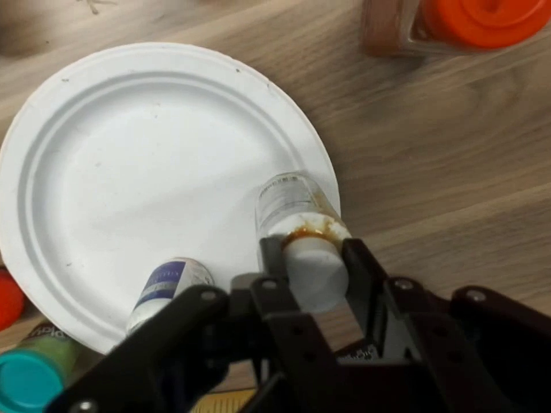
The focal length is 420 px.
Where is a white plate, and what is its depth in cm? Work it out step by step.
Pixel: (154, 132)
Edge pixels: (8, 268), (281, 90)
Size in pixels = √((281 − 8)² + (268 − 90)²) = 326 px
Real size ≈ 20.7 cm
Distance = focal length × real size ÷ size in pixels = 420 × 20.7 ÷ 326 = 26.7 cm
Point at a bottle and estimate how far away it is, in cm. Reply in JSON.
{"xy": [409, 26], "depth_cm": 17.0}
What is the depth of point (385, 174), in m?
0.270
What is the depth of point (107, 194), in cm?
27.9
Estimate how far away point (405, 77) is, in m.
0.251
